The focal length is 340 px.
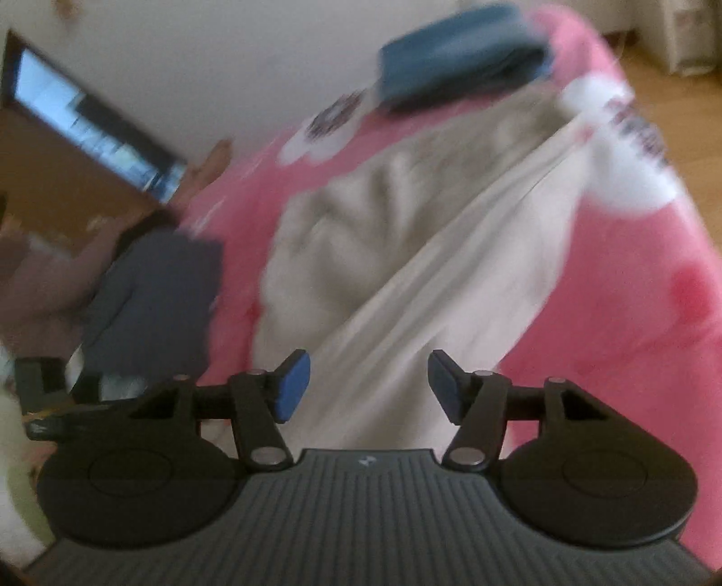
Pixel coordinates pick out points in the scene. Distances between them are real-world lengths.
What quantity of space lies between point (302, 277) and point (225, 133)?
1.611 m

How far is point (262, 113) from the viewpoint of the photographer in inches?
57.13

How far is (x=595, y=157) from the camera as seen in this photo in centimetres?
22.6

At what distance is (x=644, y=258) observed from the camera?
0.176 metres

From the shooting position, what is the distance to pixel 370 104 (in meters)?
0.496

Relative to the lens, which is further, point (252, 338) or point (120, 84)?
point (120, 84)

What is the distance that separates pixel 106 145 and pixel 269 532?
8.366 feet

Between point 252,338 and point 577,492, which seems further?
point 252,338

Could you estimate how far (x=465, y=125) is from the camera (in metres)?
0.331

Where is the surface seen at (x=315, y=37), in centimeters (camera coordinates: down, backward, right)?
(-97.9, -106.1, -20.8)

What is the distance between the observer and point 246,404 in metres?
0.078

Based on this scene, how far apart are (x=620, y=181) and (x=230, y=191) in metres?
0.713

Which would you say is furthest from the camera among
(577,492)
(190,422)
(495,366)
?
(495,366)

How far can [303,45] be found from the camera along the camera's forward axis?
3.601 ft

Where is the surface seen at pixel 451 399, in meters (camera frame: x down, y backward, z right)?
(0.037, -0.101, 0.027)

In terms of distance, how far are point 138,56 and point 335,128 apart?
57.15 inches

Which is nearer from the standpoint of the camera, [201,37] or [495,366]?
[495,366]

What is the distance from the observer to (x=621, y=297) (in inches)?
7.06

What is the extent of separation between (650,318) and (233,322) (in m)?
0.479

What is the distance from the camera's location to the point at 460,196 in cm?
28.8

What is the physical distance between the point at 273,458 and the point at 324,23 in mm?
1405

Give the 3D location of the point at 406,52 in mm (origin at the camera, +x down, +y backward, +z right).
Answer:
(-336, -403, 57)

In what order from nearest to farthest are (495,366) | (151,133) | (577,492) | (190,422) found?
(577,492), (190,422), (495,366), (151,133)
